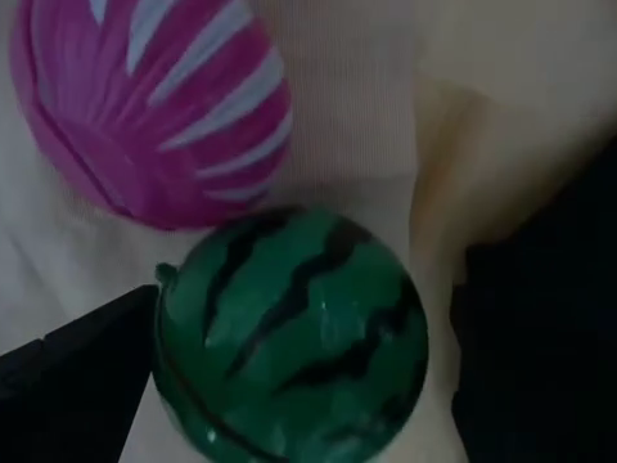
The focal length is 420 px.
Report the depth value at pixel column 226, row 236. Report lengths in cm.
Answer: Approximately 8.7 cm.
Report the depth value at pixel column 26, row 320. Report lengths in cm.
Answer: Approximately 11.9 cm.
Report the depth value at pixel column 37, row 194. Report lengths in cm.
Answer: Approximately 10.5 cm.
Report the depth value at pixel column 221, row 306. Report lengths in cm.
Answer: Approximately 8.1 cm.
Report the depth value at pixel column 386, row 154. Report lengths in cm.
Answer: Approximately 11.6 cm.
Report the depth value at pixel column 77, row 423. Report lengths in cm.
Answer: Approximately 6.6 cm.
